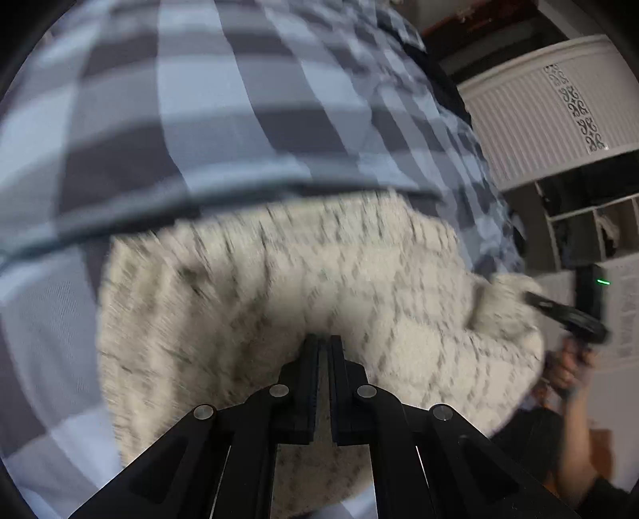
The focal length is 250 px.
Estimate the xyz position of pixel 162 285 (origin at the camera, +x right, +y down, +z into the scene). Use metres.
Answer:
(-0.082, 0.004, 0.105)

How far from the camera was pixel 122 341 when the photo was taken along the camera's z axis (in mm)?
83

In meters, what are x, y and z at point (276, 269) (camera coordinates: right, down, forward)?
(-0.029, -0.004, 0.148)

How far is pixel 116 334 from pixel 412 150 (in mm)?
372

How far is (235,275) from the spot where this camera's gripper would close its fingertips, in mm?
62

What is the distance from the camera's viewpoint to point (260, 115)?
0.525 ft

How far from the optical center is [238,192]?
13.9cm

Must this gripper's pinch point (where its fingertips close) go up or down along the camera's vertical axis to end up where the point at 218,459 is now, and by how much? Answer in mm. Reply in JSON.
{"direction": "down", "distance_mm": 22}

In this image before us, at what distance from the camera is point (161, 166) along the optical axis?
0.11m

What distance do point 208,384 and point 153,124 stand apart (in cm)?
16.7

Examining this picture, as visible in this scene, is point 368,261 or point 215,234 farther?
point 368,261

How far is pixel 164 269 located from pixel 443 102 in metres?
0.71

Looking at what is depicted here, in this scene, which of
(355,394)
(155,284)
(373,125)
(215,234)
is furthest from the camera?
(373,125)

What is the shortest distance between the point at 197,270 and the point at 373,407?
10.8 centimetres

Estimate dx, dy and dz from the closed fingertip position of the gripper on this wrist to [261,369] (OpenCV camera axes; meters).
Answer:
(-0.036, 0.018, 0.001)

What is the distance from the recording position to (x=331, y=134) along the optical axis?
0.670 feet

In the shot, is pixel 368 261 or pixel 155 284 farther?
pixel 368 261

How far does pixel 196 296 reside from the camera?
11.8cm

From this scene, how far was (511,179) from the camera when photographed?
4.075 feet

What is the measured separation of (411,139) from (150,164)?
0.33 m

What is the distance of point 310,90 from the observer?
197 millimetres

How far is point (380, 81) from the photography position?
0.987 feet

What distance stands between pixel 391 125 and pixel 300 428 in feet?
1.14

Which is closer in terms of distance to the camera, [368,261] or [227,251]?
[227,251]

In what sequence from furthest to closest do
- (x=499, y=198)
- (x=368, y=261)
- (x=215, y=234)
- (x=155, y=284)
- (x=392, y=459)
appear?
1. (x=499, y=198)
2. (x=368, y=261)
3. (x=215, y=234)
4. (x=155, y=284)
5. (x=392, y=459)

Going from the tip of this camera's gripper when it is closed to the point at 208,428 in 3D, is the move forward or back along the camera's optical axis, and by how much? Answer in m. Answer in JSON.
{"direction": "back", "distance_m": 0.073}

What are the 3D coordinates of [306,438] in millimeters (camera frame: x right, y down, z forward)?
(-6, 52, 66)
